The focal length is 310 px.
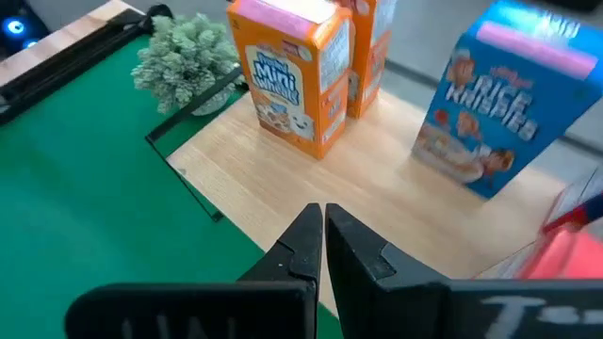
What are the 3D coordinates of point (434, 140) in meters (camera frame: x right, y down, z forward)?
(0.104, -0.021, 0.236)

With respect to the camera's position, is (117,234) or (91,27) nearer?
(117,234)

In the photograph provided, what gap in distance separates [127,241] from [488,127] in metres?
0.424

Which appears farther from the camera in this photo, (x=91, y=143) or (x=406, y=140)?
(x=91, y=143)

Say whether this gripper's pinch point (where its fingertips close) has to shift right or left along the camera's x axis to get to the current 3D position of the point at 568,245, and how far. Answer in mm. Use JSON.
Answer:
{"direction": "right", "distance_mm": 82}

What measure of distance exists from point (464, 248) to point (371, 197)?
7.7 centimetres

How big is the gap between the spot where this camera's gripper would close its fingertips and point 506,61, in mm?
135

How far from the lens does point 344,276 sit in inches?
3.03

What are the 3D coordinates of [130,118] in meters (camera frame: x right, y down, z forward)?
(-0.290, -0.086, 0.523)

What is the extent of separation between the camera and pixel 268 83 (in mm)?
228

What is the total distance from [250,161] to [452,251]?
0.179 meters

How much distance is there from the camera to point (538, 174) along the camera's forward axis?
25.0cm

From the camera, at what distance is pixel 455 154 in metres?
0.230

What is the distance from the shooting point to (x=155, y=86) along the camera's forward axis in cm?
41.5

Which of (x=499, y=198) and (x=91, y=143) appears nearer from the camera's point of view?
(x=499, y=198)

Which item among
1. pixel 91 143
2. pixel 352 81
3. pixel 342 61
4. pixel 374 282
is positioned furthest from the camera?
pixel 91 143

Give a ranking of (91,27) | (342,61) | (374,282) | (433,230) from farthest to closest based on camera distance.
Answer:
(91,27) > (433,230) > (342,61) > (374,282)

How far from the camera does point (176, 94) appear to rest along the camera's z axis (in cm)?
41.0

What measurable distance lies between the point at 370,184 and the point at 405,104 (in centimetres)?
9.6

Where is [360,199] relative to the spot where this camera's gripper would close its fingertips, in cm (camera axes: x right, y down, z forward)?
(3.8, 0.7, 14.1)

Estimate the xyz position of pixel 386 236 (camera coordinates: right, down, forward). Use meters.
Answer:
(0.066, 0.052, 0.233)

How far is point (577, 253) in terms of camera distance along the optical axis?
0.099 meters

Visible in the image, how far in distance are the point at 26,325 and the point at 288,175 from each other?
1.210 feet

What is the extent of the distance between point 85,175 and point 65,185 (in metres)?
0.030

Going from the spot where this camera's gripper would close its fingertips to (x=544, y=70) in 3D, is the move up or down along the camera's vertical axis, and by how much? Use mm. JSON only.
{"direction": "up", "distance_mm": 68}

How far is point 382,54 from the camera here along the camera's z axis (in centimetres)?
25.6

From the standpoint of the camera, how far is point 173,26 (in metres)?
0.416
